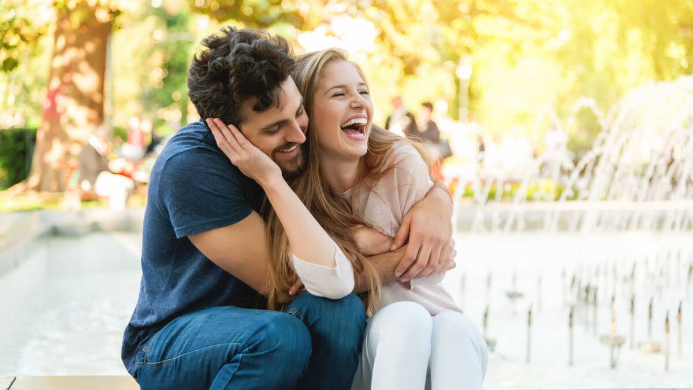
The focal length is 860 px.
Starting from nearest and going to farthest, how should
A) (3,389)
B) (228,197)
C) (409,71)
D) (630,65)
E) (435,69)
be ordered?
(228,197)
(3,389)
(409,71)
(630,65)
(435,69)

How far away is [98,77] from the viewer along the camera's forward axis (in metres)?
12.4

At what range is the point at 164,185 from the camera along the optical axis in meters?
2.35

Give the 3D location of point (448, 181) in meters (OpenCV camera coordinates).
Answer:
(1.49, -0.19, 12.56)

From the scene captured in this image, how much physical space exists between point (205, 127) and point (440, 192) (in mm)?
789

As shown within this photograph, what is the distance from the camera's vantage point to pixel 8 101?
7.45m

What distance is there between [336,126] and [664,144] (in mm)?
7845

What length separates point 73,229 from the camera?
889cm

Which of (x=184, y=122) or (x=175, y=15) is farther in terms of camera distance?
(x=175, y=15)

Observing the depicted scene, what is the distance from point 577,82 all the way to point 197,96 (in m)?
18.3

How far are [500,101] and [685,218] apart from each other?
15199 millimetres

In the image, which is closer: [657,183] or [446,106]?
[657,183]

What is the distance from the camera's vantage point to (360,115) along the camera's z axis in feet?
8.86

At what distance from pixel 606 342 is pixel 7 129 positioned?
543 inches

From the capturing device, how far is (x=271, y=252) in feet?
7.88

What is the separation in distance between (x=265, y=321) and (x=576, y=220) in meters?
8.28

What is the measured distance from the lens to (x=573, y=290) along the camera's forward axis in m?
6.94

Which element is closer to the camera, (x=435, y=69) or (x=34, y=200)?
(x=34, y=200)

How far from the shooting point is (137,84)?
3728 cm

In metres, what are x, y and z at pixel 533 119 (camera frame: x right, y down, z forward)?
(5.17, -2.09, 23.66)

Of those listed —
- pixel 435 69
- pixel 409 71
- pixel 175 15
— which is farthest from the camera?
pixel 175 15

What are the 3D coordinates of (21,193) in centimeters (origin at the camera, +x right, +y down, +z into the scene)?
(-461, -2, 1217)

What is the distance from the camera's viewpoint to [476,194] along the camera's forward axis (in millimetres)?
12312
